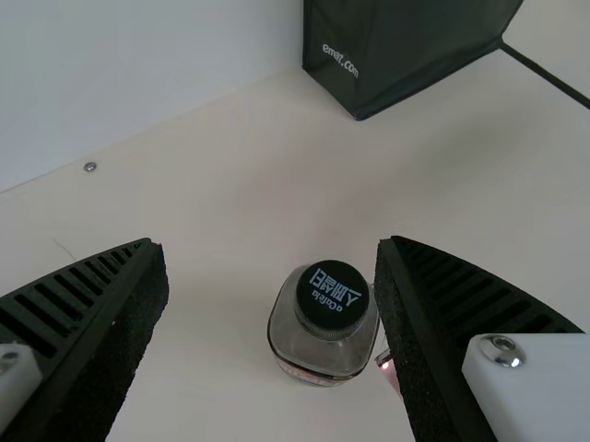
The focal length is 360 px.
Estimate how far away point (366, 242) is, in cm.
38.2
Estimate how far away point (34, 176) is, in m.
0.41
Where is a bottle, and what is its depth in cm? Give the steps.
Pixel: (323, 346)
Endpoints: (274, 305), (375, 339)
Apparent size = √((375 - 274)² + (339 - 305)²) = 107 px
Actual size ≈ 6.3 cm
Depth = focal length · actual size / apparent size = 360 · 6.3 / 107 = 21.2 cm
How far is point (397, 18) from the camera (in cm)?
37.1
